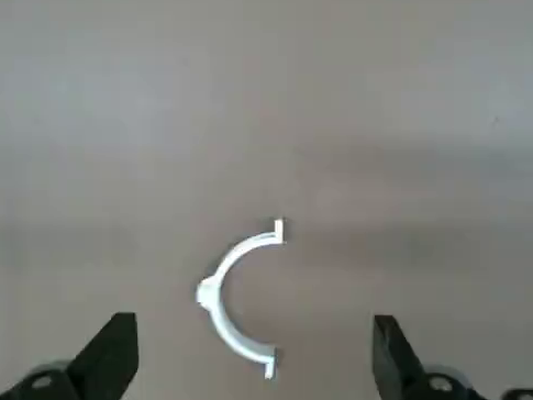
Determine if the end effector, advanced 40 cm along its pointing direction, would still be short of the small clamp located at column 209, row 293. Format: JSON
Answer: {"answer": false}
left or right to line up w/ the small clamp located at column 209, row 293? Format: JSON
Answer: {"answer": "left"}
